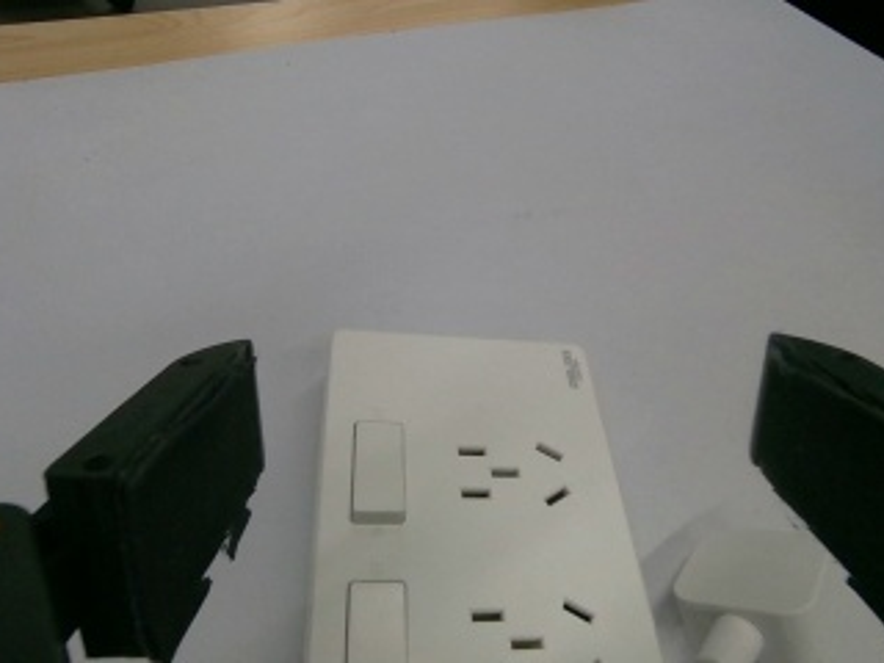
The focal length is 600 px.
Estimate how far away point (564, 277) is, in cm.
26.0
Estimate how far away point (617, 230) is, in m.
0.288
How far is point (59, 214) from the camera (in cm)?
23.3
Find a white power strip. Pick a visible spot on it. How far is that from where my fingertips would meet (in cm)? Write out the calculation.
Where the fingertips would meet: pixel (496, 371), depth ≈ 11.4 cm
White power strip: pixel (468, 509), depth ≈ 16.0 cm
Ahead = object depth − fingertip depth = 16.0 − 11.4 = 4.6 cm
Right of the fingertips ≈ -0.3 cm
Down from the fingertips ≈ 4.0 cm
Distance = √(ahead² + right² + down²) = √(4.6² + (-0.3)² + 4.0²) = 6.1 cm
